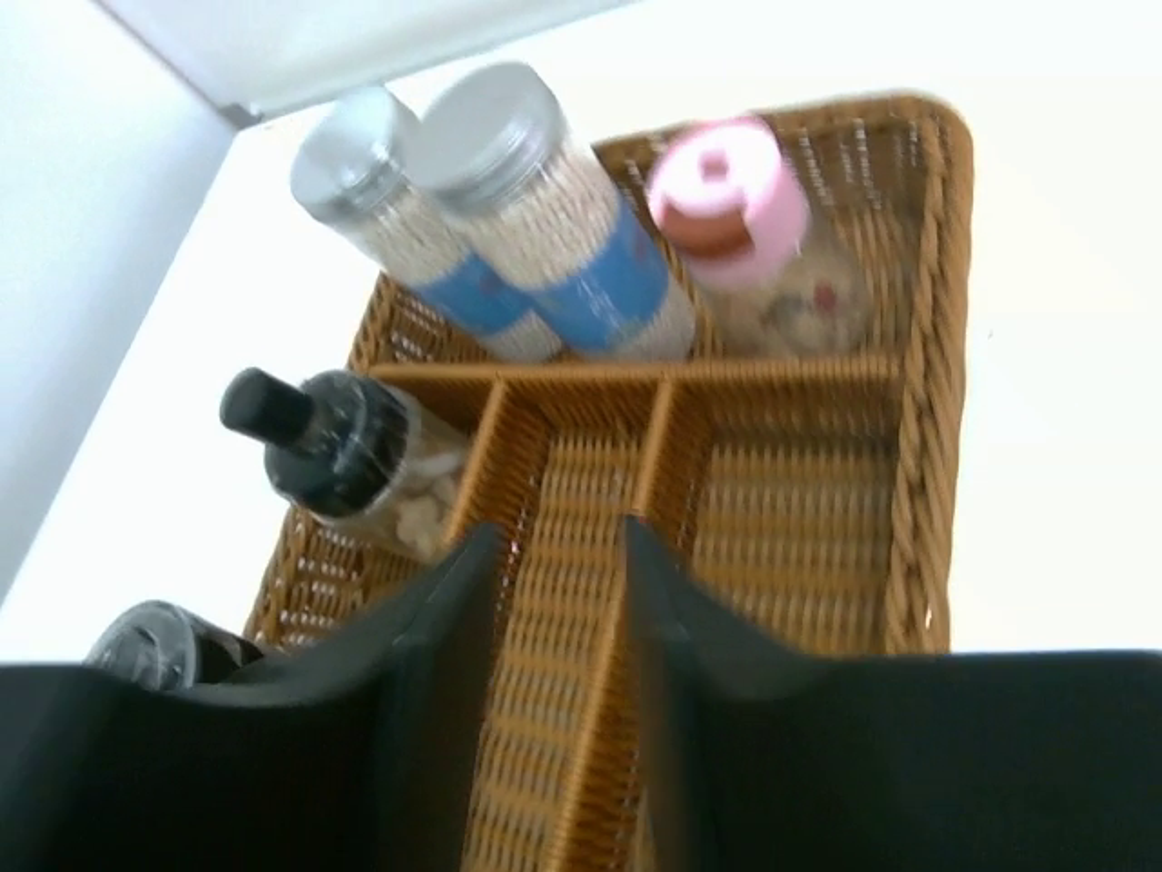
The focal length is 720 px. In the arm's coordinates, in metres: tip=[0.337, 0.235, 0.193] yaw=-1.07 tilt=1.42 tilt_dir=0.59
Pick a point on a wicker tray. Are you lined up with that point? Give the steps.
Wicker tray: at (801, 480)
Spot straight below the gripper: (775, 680)
Error right in the image ≈ 0.025 m
Error up in the image ≈ 0.075 m
Image right, in the arm's axes = (cos(yaw), sin(yaw)) = (cos(-1.07), sin(-1.07)) = (0.480, -0.877)
Image up, in the arm's axes = (-sin(yaw), cos(yaw)) = (0.877, 0.480)
Move = error right × image right + error up × image up = 0.025 × (0.480, -0.877) + 0.075 × (0.877, 0.480) = (0.078, 0.014) m
New position = tip + move = (0.337, 0.235) + (0.078, 0.014) = (0.415, 0.249) m
Distance to move = √(0.078² + 0.014²) = 0.079 m
Lined up (within 0.02 m)? 0.079 ≥ 0.02, so no
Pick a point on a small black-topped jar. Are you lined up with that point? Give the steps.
Small black-topped jar: at (356, 453)
Spot straight below the gripper: (775, 680)
Error right in the image ≈ -0.118 m
Error up in the image ≈ 0.075 m
Image right, in the arm's axes = (cos(yaw), sin(yaw)) = (cos(-1.07), sin(-1.07)) = (0.480, -0.877)
Image up, in the arm's axes = (-sin(yaw), cos(yaw)) = (0.877, 0.480)
Move = error right × image right + error up × image up = -0.118 × (0.480, -0.877) + 0.075 × (0.877, 0.480) = (0.009, 0.139) m
New position = tip + move = (0.337, 0.235) + (0.009, 0.139) = (0.346, 0.374) m
Distance to move = √(0.009² + 0.139²) = 0.139 m
Lined up (within 0.02 m)? 0.139 ≥ 0.02, so no
